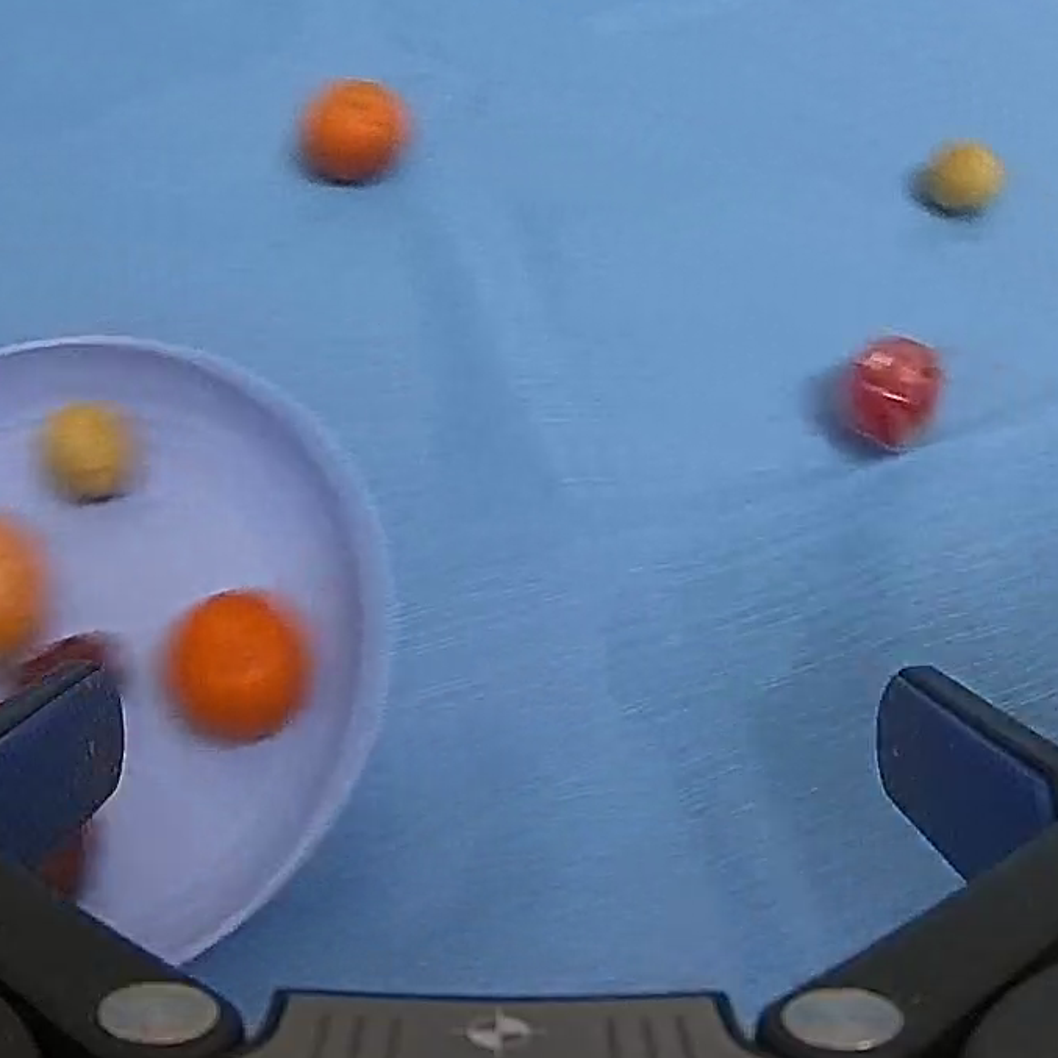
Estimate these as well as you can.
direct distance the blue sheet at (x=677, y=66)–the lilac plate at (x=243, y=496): 24.7 cm
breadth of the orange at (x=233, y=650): 3.6 cm
